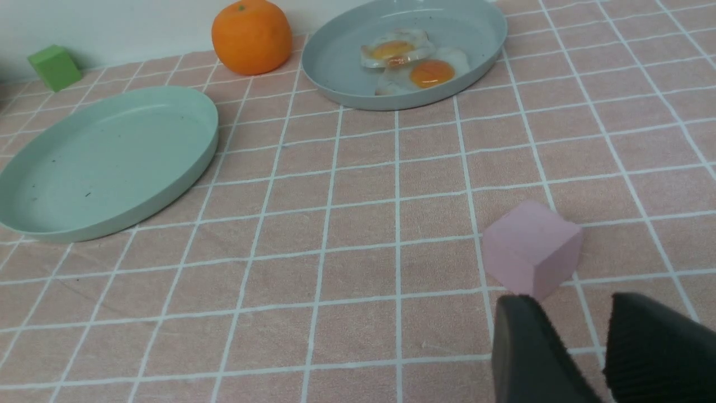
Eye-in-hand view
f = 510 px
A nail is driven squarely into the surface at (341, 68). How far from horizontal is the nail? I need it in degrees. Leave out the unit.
90
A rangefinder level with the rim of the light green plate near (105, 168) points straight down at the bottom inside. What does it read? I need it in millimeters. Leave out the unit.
15
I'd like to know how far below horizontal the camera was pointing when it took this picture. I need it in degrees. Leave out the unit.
42
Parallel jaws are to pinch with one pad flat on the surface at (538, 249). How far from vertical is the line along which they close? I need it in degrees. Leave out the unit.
1
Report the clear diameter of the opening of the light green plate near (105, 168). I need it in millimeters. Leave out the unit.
181
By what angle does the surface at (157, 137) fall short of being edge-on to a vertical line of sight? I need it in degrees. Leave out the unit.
90
